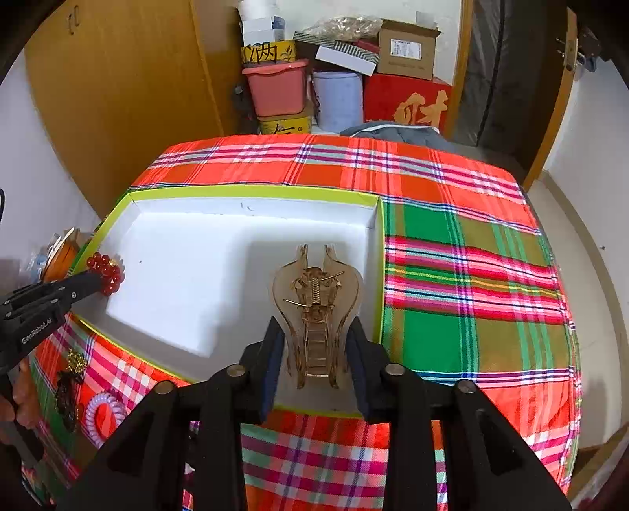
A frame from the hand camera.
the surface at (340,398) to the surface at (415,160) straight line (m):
0.272
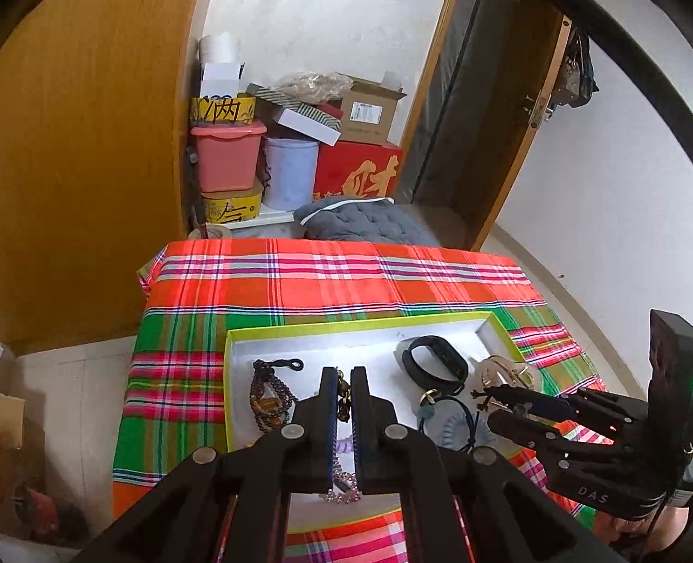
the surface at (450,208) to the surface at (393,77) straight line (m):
1.420
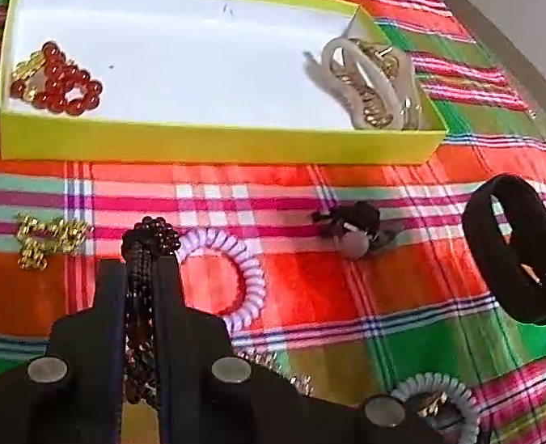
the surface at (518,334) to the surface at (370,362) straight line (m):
0.120
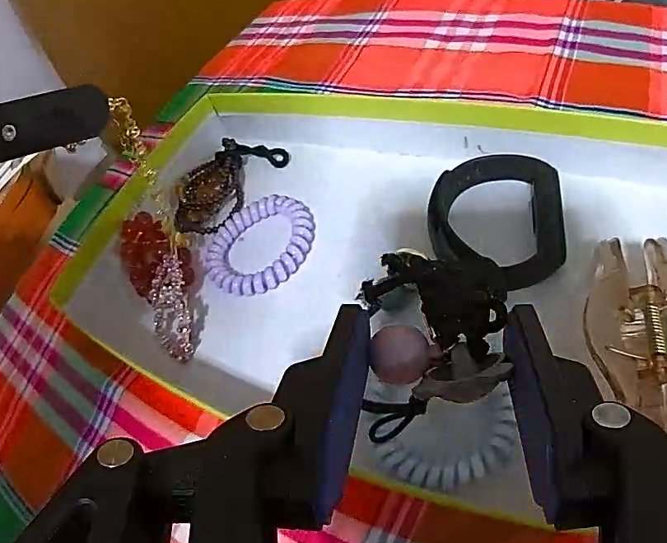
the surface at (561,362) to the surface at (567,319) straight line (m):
0.085
